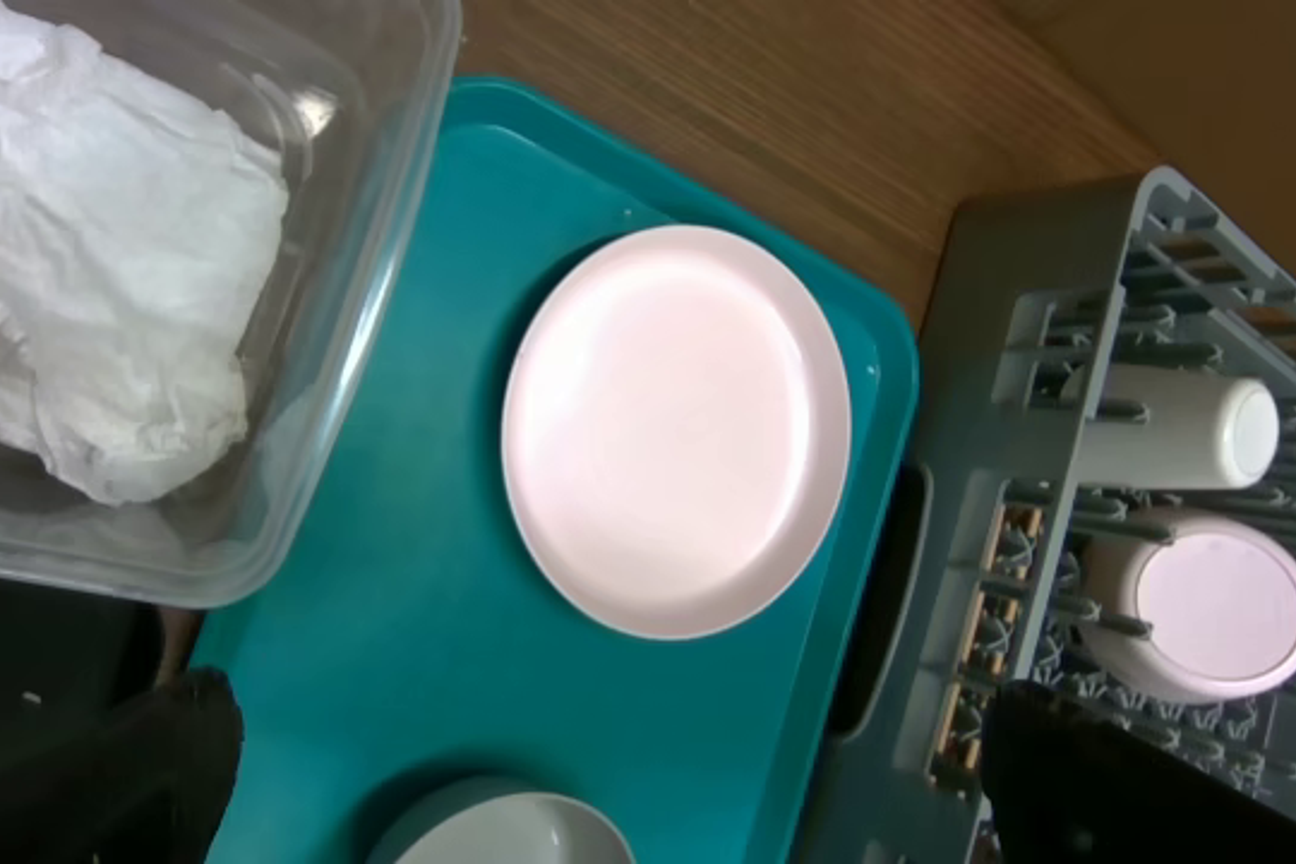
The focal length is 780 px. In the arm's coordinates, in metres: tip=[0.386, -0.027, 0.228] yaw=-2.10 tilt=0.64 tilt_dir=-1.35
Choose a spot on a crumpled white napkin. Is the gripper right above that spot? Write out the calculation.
Crumpled white napkin: at (63, 241)
Going straight down, the gripper lands at: (323, 496)
Offset right in the picture ≈ -0.079 m
Offset up in the picture ≈ 0.084 m
Picture right, in the arm's axes = (cos(yaw), sin(yaw)) = (cos(-2.10), sin(-2.10)) = (-0.505, -0.863)
Picture up, in the arm's axes = (-sin(yaw), cos(yaw)) = (0.863, -0.505)
Move = offset right × picture right + offset up × picture up = -0.079 × (-0.505, -0.863) + 0.084 × (0.863, -0.505) = (0.112, 0.026) m
Goal = tip + move = (0.386, -0.027) + (0.112, 0.026) = (0.498, -0.001) m
Distance to move = √(0.112² + 0.026²) = 0.115 m
Lined up (within 0.02 m)? 0.115 ≥ 0.02, so no
